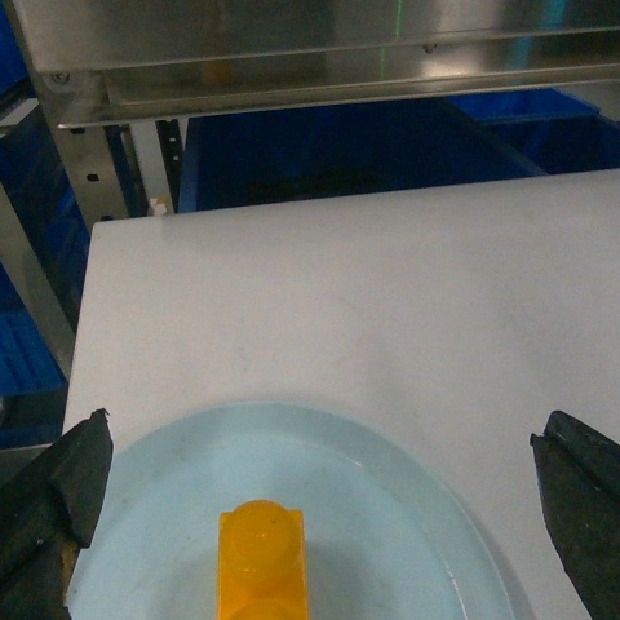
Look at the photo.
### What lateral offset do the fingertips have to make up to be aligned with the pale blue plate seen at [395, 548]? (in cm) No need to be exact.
4cm to the right, approximately.

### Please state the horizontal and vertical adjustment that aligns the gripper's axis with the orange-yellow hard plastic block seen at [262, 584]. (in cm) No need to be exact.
Move the gripper 1cm to the left and 9cm down.

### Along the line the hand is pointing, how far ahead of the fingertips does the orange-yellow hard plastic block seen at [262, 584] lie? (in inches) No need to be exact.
About 1in.

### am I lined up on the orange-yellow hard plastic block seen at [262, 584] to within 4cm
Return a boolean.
False

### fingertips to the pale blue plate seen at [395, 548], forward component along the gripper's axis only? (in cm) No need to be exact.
Estimated 6cm.

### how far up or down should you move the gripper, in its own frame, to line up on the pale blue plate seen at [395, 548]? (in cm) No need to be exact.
In the gripper's frame, the vertical correction needed to align with the pale blue plate seen at [395, 548] is 12cm down.

